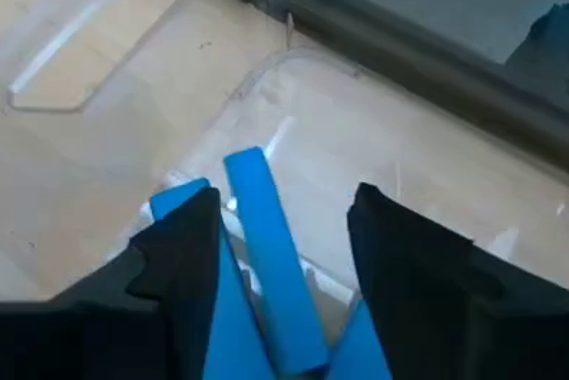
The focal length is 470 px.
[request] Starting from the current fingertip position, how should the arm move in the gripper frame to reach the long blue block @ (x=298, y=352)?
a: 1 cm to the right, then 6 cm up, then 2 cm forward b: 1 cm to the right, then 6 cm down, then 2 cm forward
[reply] b
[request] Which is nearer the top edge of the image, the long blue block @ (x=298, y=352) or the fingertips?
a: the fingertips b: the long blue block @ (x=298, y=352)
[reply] a
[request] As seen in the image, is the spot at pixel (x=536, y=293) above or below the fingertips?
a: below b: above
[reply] a
